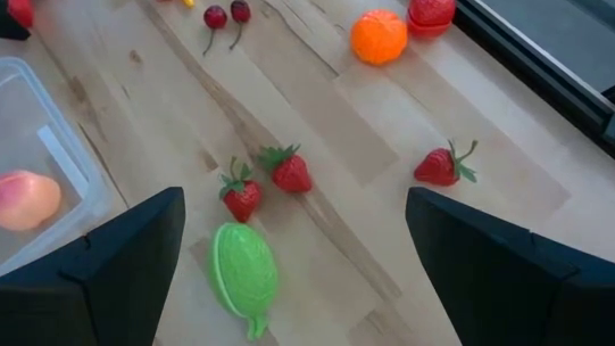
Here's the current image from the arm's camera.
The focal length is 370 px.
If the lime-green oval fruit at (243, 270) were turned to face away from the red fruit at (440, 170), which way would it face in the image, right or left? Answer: left
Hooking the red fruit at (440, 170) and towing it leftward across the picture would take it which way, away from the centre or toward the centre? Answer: toward the centre
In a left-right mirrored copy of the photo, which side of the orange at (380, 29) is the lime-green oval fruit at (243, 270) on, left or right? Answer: right
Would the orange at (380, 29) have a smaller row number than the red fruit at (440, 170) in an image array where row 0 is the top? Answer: yes
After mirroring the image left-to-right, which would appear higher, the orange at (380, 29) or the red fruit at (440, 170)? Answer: the orange
